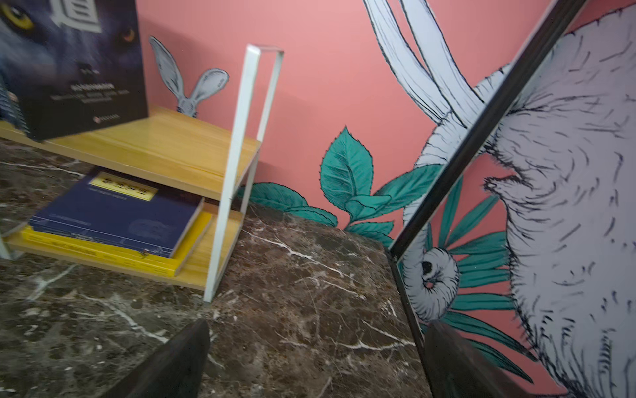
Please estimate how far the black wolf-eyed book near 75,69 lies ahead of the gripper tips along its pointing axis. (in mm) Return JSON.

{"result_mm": 228}

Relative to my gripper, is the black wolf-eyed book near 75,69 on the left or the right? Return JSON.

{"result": "left"}

